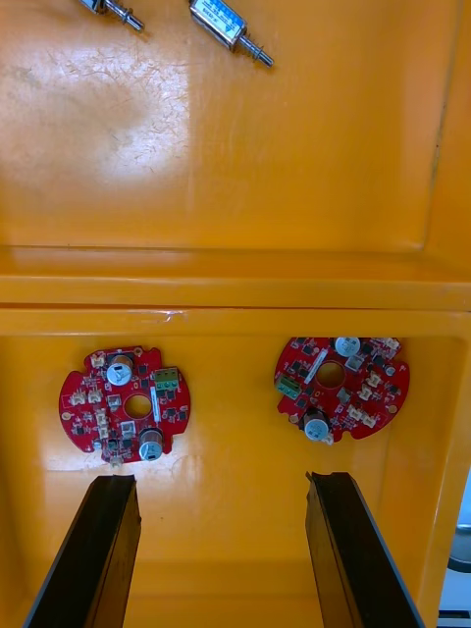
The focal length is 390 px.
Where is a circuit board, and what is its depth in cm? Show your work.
Position in the image: (130, 404)
Opposite edges: (59, 412), (190, 398)
Size in the image = √((190 - 59)² + (412 - 398)²) = 132 px
True size ≈ 9.4 cm
Depth = focal length × true size / size in the image = 390 × 9.4 / 132 = 27.8 cm
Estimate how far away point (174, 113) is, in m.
0.233
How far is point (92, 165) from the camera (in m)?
0.241
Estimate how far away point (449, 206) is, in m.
0.224
